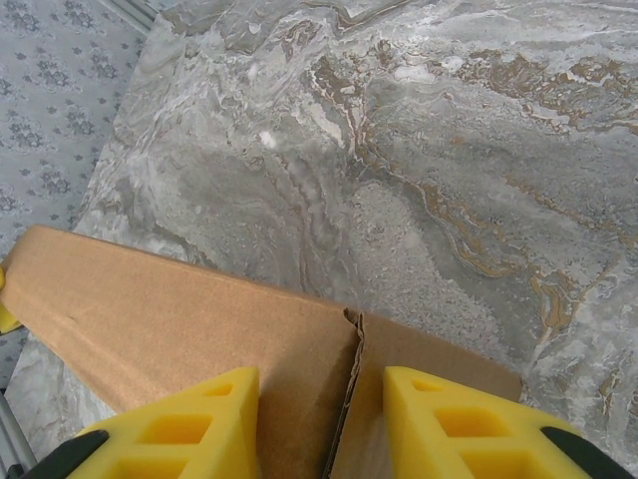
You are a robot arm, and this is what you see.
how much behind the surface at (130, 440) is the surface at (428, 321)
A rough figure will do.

approximately 18 cm

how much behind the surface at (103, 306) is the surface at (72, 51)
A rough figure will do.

approximately 52 cm

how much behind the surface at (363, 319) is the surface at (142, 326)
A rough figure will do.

approximately 5 cm

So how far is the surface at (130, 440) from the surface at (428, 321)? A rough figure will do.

approximately 20 cm

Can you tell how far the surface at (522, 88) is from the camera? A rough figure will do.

approximately 25 cm

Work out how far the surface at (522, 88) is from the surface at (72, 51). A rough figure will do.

approximately 75 cm

